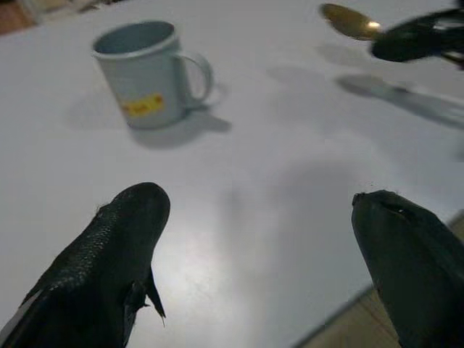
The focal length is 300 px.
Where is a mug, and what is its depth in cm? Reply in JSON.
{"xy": [141, 57], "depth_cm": 23.7}
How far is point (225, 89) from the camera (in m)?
0.332
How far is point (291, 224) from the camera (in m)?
0.207
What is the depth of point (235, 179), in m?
0.240
